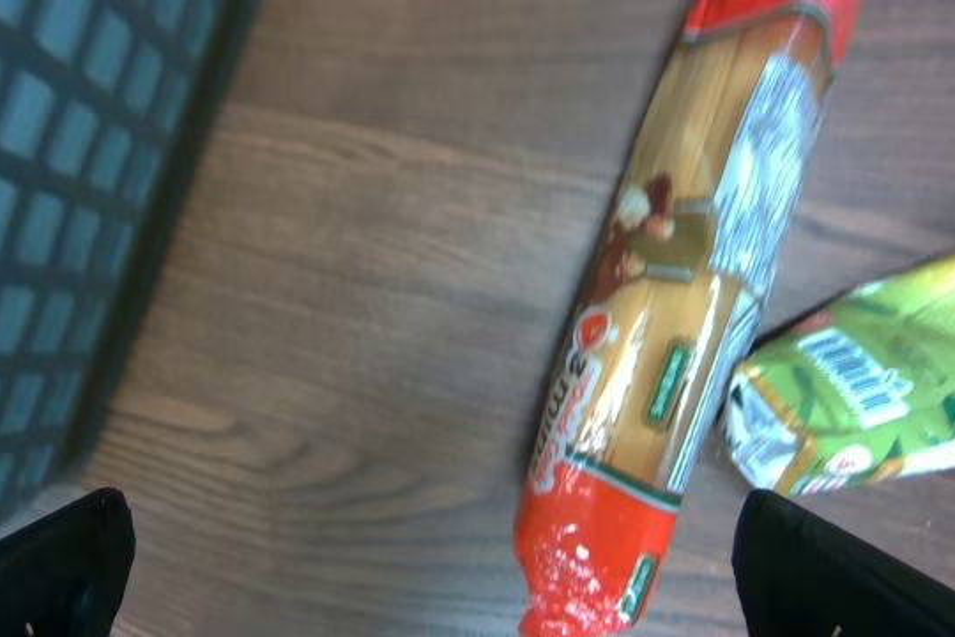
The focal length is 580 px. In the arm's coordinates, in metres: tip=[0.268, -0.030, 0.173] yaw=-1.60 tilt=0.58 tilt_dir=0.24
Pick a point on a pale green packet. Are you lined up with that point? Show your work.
Pale green packet: at (855, 409)
Spot straight below the gripper: (487, 431)
Offset right in the image: about 0.129 m
Offset up in the image: about 0.014 m
Image right, in the arm's axes = (cos(yaw), sin(yaw)) = (cos(-1.60), sin(-1.60)) = (-0.029, -1.000)
Image up, in the arm's axes = (-sin(yaw), cos(yaw)) = (1.000, -0.029)
Move = offset right * image right + offset up * image up = 0.129 * (-0.029, -1.000) + 0.014 * (1.000, -0.029) = (0.010, -0.129) m
Target = tip + move = (0.268, -0.030) + (0.010, -0.129) = (0.278, -0.159) m
Distance to move = sqrt(0.010^2 + (-0.129)^2) = 0.129 m
Lined up (within 0.02 m)? 0.129 >= 0.02, so no
